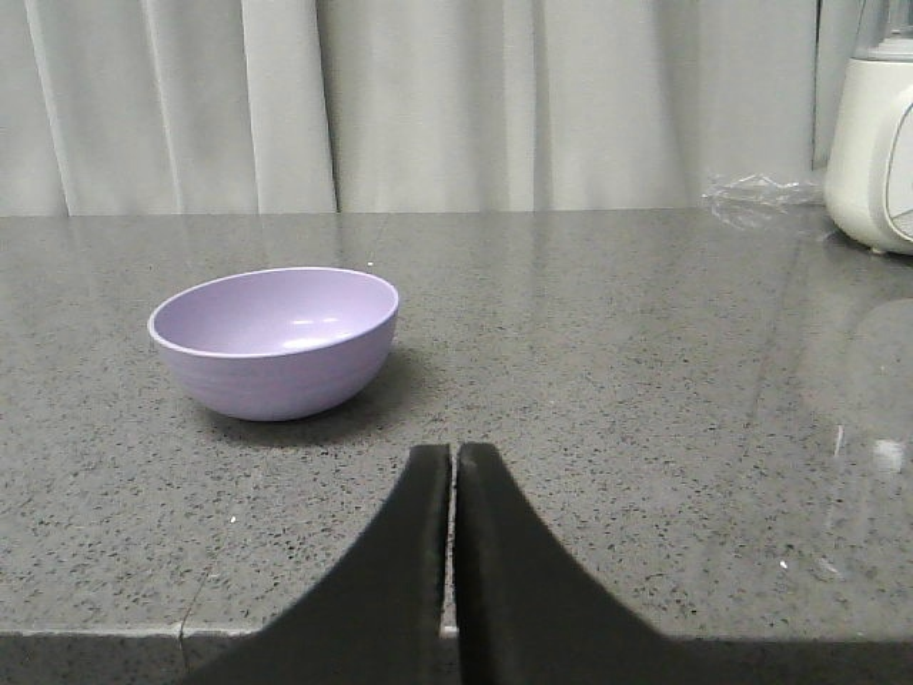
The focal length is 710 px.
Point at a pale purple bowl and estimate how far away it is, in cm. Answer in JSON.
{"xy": [246, 371], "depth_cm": 33.5}
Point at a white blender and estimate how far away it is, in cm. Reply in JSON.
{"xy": [870, 167], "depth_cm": 60.1}
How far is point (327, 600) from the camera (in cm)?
7.3
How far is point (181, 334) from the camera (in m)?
0.40
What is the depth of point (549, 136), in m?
0.83
